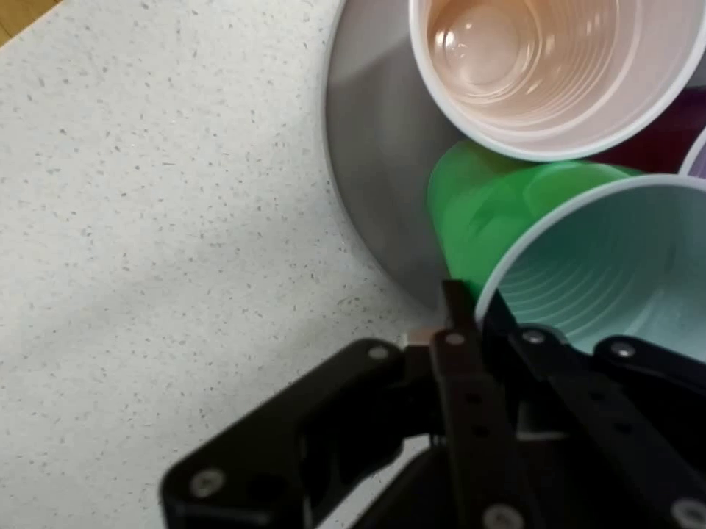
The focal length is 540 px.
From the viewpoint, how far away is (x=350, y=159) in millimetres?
286

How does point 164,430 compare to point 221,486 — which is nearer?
point 221,486

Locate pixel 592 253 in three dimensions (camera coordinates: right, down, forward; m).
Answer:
(0.097, -0.004, 0.216)

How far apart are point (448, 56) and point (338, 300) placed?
146 mm

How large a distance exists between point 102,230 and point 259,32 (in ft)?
0.446

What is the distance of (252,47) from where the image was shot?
0.897 ft

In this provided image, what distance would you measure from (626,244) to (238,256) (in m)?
0.199

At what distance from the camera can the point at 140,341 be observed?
0.322m

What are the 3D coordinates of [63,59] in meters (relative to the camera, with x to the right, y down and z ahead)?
(-0.144, -0.102, 0.273)

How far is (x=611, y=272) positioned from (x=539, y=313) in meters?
0.033

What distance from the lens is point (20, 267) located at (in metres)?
0.305

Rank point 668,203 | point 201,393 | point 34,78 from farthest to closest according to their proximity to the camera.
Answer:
point 201,393
point 34,78
point 668,203

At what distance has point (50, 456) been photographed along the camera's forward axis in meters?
0.344

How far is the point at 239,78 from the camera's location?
0.912ft

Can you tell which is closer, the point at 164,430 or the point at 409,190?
the point at 409,190

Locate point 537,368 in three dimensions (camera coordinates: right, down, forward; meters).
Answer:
(0.040, 0.022, 0.114)

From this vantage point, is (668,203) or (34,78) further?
(34,78)

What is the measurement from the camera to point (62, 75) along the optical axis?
27.5 centimetres

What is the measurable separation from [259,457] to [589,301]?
16.2 cm

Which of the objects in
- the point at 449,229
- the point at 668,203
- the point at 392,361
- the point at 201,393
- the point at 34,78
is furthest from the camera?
the point at 201,393

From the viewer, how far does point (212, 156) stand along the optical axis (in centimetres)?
28.9

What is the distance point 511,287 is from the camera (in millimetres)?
241

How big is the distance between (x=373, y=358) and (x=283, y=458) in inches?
1.33
